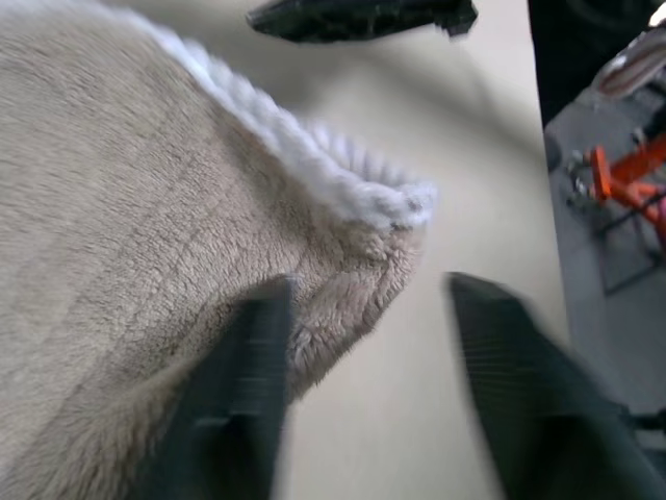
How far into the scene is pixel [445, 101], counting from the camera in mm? 257 millimeters
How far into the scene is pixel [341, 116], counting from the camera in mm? 206 millimeters
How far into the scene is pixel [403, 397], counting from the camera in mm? 134 millimeters
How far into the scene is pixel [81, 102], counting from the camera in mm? 103 millimeters
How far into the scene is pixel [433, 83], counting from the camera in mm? 263 millimeters
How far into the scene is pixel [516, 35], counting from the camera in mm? 365 millimeters
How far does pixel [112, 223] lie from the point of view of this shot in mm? 99 millimeters
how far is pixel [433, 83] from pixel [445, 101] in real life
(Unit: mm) 16 millimeters
